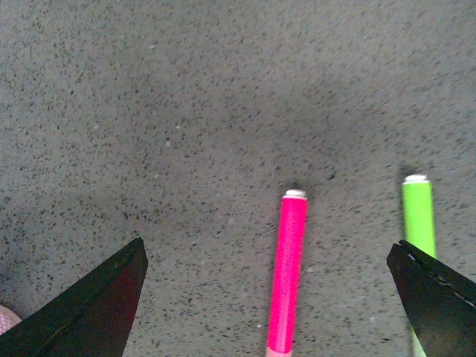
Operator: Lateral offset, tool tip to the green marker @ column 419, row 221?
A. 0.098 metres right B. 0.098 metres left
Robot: A.
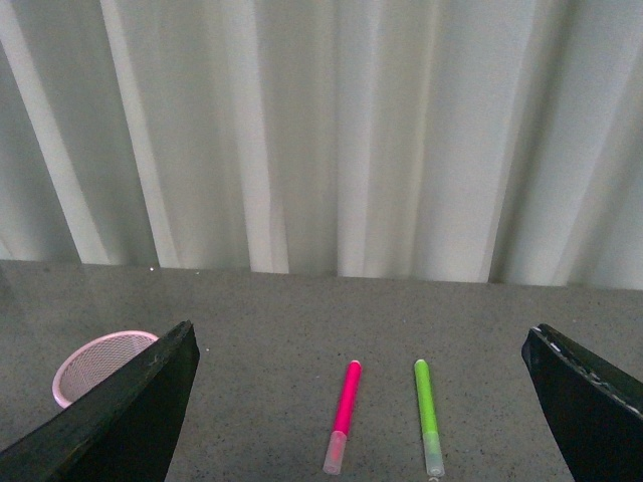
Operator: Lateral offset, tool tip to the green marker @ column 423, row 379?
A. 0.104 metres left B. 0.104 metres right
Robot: B.
